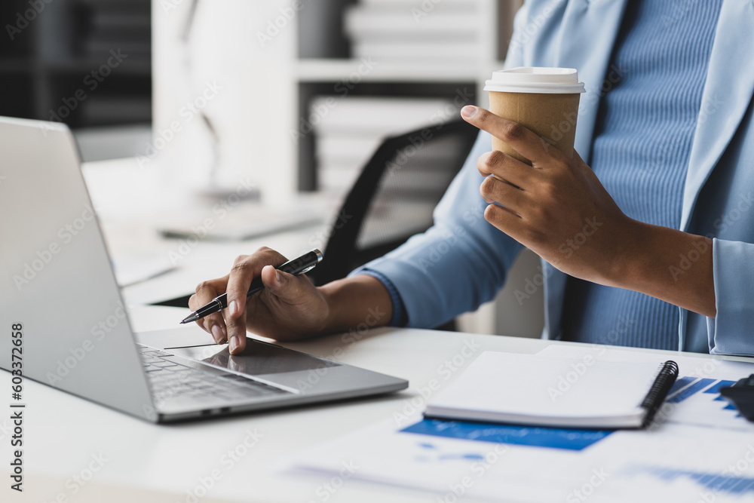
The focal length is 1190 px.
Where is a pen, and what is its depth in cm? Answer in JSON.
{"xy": [258, 284], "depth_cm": 111.1}
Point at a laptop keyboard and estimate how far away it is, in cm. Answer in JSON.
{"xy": [197, 381], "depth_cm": 95.4}
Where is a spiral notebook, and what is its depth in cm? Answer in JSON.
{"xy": [556, 392], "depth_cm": 92.1}
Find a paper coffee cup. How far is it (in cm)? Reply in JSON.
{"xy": [537, 104], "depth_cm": 98.9}
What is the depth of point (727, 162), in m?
1.262
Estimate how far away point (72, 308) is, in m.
0.907
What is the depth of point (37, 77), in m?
1.497
